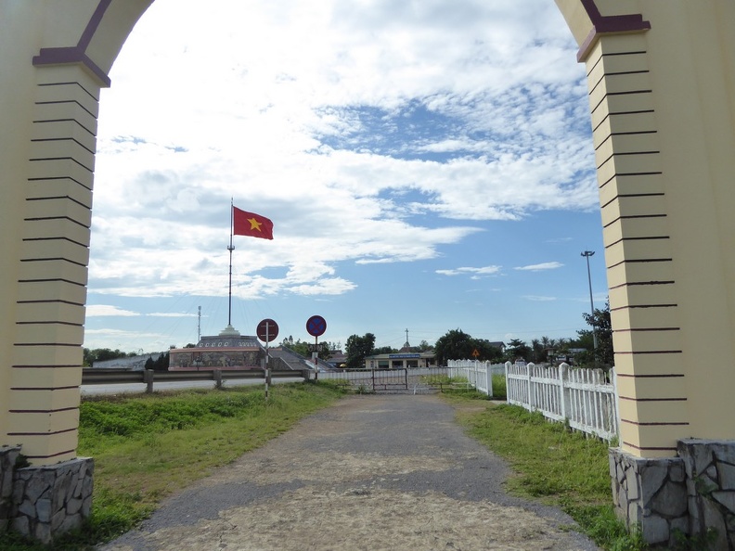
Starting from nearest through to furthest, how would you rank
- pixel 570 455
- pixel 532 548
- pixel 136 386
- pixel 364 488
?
pixel 532 548 < pixel 364 488 < pixel 570 455 < pixel 136 386

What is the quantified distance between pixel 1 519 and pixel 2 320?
1669 mm

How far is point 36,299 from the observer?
15.8 feet

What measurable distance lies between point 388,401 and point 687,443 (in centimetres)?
1387

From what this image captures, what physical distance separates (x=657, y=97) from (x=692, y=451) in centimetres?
294

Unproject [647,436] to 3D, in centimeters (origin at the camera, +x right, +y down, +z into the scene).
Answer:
(221, 127, 420)

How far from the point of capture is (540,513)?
15.9ft

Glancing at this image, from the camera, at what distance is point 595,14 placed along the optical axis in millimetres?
4773

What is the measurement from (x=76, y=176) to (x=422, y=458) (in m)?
5.46

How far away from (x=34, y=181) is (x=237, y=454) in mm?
4743

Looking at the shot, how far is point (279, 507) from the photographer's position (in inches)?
205

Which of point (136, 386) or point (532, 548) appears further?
point (136, 386)

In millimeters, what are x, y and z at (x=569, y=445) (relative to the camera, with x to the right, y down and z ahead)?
(2954, 2492, 7805)

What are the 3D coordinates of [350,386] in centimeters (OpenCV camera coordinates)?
(-77, 496, 2384)

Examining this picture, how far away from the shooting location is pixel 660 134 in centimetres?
457

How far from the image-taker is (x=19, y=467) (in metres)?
4.50

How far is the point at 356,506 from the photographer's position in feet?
16.9

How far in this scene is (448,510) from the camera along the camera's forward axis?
196 inches

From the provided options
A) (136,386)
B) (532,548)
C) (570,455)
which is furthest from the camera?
(136,386)

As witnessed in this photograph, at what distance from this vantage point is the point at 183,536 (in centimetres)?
452

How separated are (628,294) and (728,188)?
1.24m

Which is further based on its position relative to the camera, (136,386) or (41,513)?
(136,386)
